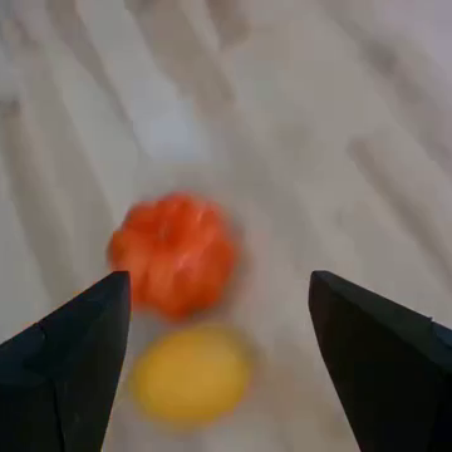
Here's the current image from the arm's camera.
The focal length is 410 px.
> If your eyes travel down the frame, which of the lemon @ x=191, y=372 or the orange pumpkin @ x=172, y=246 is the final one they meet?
the lemon
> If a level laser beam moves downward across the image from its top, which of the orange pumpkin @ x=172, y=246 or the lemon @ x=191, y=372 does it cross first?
the orange pumpkin
